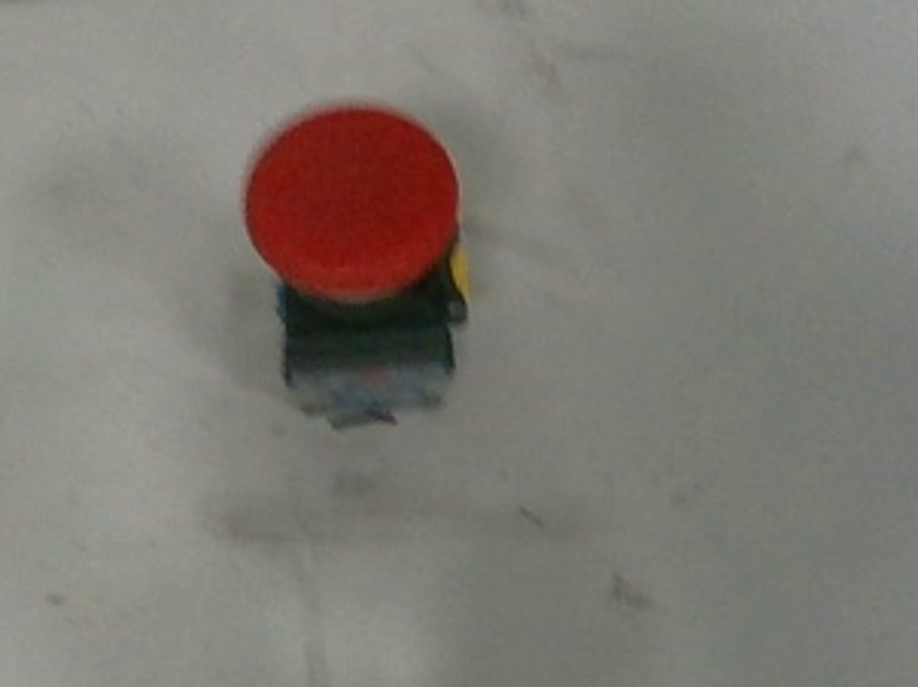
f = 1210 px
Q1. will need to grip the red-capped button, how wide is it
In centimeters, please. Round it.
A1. 4

